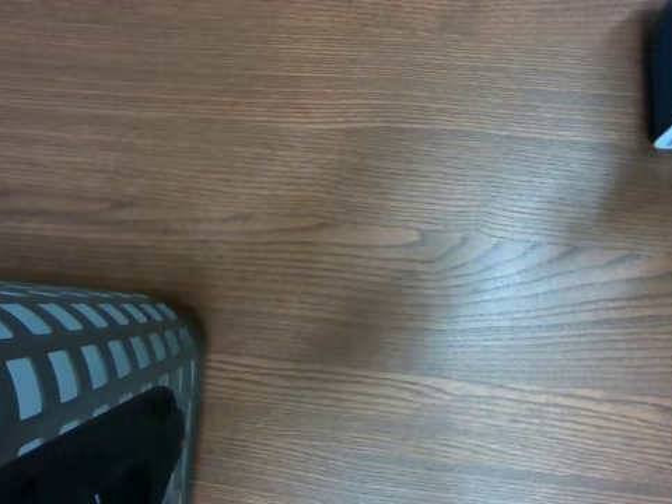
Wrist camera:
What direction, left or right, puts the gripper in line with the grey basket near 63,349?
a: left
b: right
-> a
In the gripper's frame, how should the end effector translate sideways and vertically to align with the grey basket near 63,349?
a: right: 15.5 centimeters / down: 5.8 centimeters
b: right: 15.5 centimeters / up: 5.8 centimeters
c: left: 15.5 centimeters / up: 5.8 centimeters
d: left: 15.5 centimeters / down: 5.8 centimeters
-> d
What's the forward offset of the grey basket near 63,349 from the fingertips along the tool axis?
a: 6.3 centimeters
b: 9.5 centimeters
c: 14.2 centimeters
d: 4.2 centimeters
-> b
